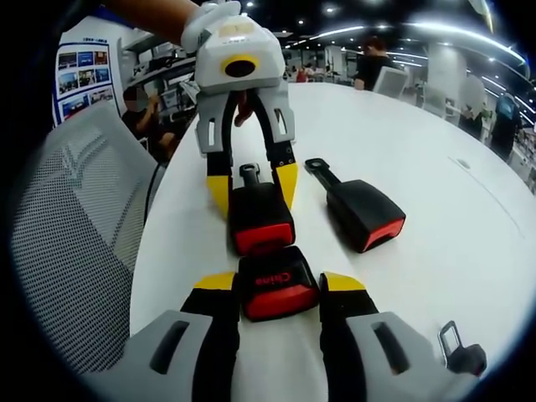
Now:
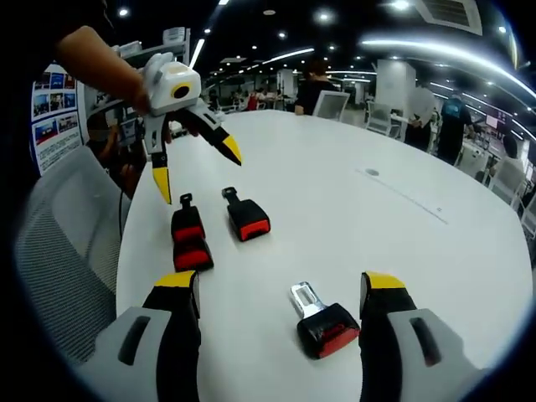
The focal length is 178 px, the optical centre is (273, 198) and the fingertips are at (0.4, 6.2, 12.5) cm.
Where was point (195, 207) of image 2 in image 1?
[268, 186]
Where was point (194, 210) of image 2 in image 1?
[266, 190]
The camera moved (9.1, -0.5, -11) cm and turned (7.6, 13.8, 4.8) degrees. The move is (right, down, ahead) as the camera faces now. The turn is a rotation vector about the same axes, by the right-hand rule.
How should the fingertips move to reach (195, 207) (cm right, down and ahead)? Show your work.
Match in image 1: (268, 186)
Lens distortion: too large to triangulate
Depth by eye ≈ 28.3 cm
Right of the camera ≈ -13.3 cm
Down from the camera ≈ 1.5 cm
From the fingertips = (right, down, depth) - fingertips = (-13.3, 1.5, 28.3) - (0.4, 6.2, 12.5) = (-13.7, -4.7, 15.8) cm
If I closed now, would that point be between the fingertips? no
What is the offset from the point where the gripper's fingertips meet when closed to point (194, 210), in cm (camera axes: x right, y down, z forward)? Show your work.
Match in image 1: (266, 190)
Lens distortion: too large to triangulate
Depth by eye ≈ 27.1 cm
Right of the camera ≈ -12.9 cm
Down from the camera ≈ 2.0 cm
From the fingertips = (right, down, depth) - fingertips = (-12.9, 2.0, 27.1) - (0.4, 6.2, 12.5) = (-13.3, -4.2, 14.6) cm
If I closed now, would that point be between the fingertips? no
